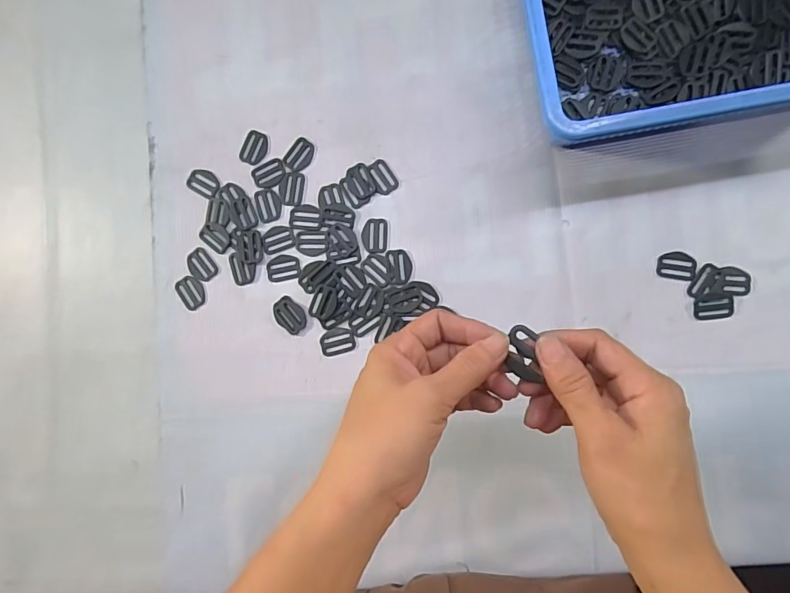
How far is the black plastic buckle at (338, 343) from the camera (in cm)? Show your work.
Opposite edges: (320, 346), (354, 336)
True size ≈ 3.3 cm
Size in the image = √((354 - 320)² + (346 - 336)²) = 35 px
Focal length ≈ 460 px
Depth = focal length · true size / size in the image = 460 · 3.3 / 35 = 43.4 cm
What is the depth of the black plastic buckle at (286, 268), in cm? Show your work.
Opposite edges: (266, 268), (301, 268)
True size ≈ 3.3 cm
Size in the image = 301 - 266 = 35 px
Depth = focal length · true size / size in the image = 460 · 3.3 / 35 = 43.4 cm
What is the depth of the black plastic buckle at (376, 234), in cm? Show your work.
Opposite edges: (374, 218), (374, 253)
True size ≈ 3.3 cm
Size in the image = 253 - 218 = 35 px
Depth = focal length · true size / size in the image = 460 · 3.3 / 35 = 43.4 cm
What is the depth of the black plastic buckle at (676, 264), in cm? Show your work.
Opposite edges: (656, 266), (697, 266)
True size ≈ 3.6 cm
Size in the image = 697 - 656 = 41 px
Depth = focal length · true size / size in the image = 460 · 3.6 / 41 = 40.4 cm
